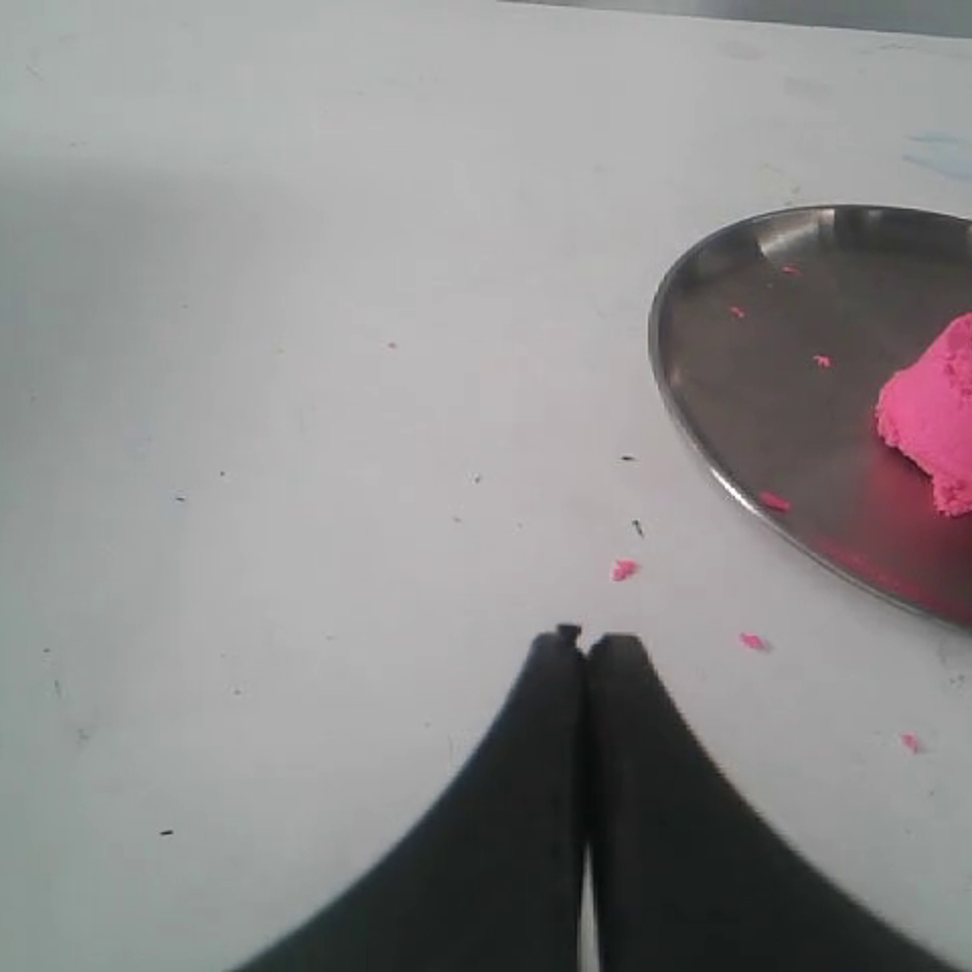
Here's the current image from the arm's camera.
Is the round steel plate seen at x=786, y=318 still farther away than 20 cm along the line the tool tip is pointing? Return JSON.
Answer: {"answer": true}
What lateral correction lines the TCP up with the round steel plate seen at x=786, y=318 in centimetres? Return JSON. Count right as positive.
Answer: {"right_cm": 9}
